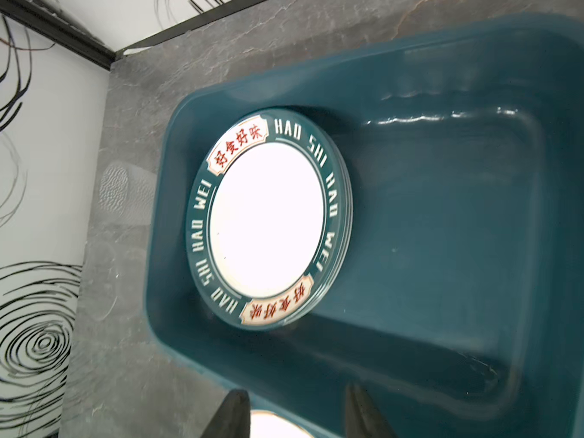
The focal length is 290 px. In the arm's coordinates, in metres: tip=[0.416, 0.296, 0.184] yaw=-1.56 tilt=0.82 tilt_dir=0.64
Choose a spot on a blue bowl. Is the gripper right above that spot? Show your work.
Blue bowl: at (472, 120)
Spot straight below the gripper: (401, 331)
Offset right in the image ≈ 0.064 m
Offset up in the image ≈ 0.150 m
Image right, in the arm's axes = (cos(yaw), sin(yaw)) = (cos(-1.56), sin(-1.56)) = (0.011, -1.000)
Image up, in the arm's axes = (-sin(yaw), cos(yaw)) = (1.000, 0.011)
Move = offset right × image right + offset up × image up = 0.064 × (0.011, -1.000) + 0.150 × (1.000, 0.011) = (0.151, -0.062) m
Target = tip + move = (0.416, 0.296) + (0.151, -0.062) = (0.567, 0.234) m
Distance to move = √(0.151² + (-0.062)²) = 0.163 m
Lined up (within 0.02 m)? 0.163 ≥ 0.02, so no
